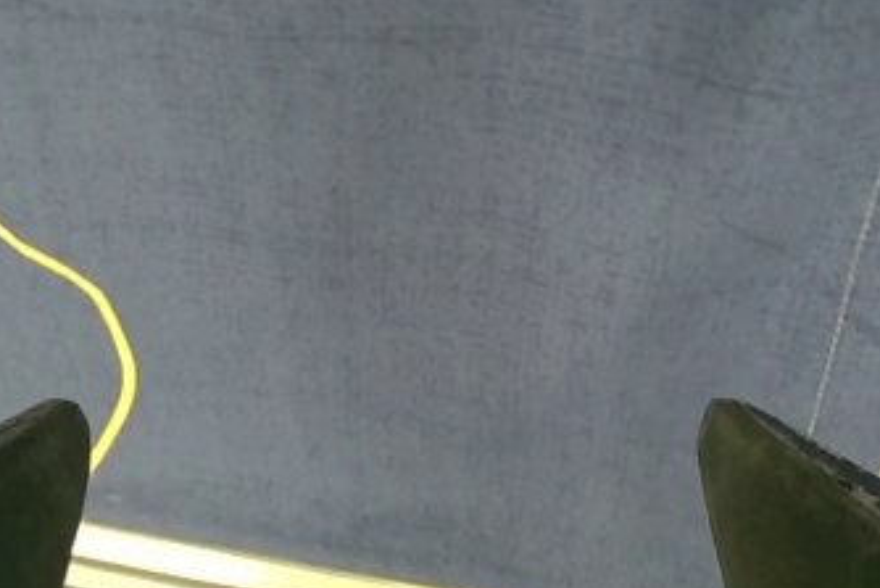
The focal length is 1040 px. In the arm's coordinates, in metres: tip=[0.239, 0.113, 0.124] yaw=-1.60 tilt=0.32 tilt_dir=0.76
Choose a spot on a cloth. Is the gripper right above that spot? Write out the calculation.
Cloth: at (465, 56)
Going straight down, the gripper lands at: (508, 82)
Gap right in the image ≈ -0.010 m
Gap up in the image ≈ 0.006 m
Image right, in the arm's axes = (cos(yaw), sin(yaw)) = (cos(-1.60), sin(-1.60)) = (-0.029, -1.000)
Image up, in the arm's axes = (-sin(yaw), cos(yaw)) = (1.000, -0.029)
Move = gap right × image right + gap up × image up = -0.010 × (-0.029, -1.000) + 0.006 × (1.000, -0.029) = (0.006, 0.010) m
Goal = tip + move = (0.239, 0.113) + (0.006, 0.010) = (0.245, 0.123) m
Distance to move = √(0.006² + 0.010²) = 0.012 m
Lined up (within 0.02 m)? 0.012 < 0.02, so yes
